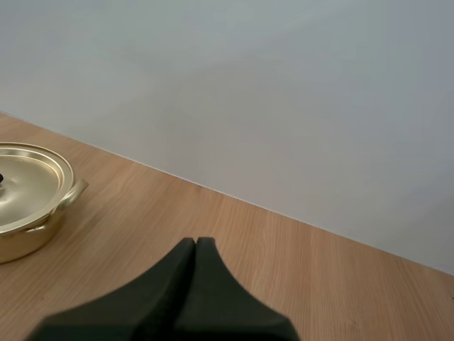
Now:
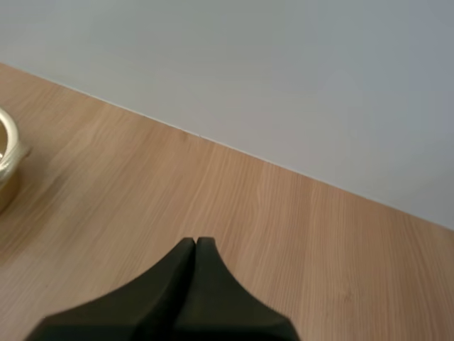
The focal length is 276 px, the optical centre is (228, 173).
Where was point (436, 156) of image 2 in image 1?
[410, 199]
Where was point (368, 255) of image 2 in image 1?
[367, 291]
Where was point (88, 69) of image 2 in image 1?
[123, 134]
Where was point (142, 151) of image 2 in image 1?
[163, 199]
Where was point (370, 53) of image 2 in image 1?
[345, 118]
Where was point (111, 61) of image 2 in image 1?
[144, 127]
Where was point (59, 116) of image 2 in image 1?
[95, 171]
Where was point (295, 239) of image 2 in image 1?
[300, 275]
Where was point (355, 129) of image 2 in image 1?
[342, 178]
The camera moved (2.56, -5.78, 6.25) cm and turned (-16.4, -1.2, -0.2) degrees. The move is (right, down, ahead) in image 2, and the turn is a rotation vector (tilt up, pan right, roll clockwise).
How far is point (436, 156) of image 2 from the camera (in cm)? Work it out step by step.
In image 1: (410, 199)
Lens distortion: small
With the camera's turn undone = (410, 199) rotated by (16.4, 1.2, 0.2) degrees = (421, 120)
Disparity in y = 120 − 156 = -36 px
Pixels from centre = 120 − 173 = -53 px
Depth = (focal length × move down − pixels from centre × move ahead) / disparity = (276 × (-5.78) − (-53) × 6.25) / (-36) = (-1595.28 − (-331.25)) / (-36) = -1264.03 / (-36) = 35.1 cm
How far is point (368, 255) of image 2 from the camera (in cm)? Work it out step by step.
In image 1: (367, 291)
Lens distortion: small
With the camera's turn undone = (367, 291) rotated by (16.4, 1.2, 0.2) degrees = (363, 207)
Disparity in y = 207 − 255 = -48 px
Pixels from centre = 207 − 173 = 34 px
Depth = (focal length × move down − pixels from centre × move ahead) / disparity = (276 × (-5.78) − 34 × 6.25) / (-48) = (-1595.28 − 212.5) / (-48) = -1807.78 / (-48) = 37.7 cm
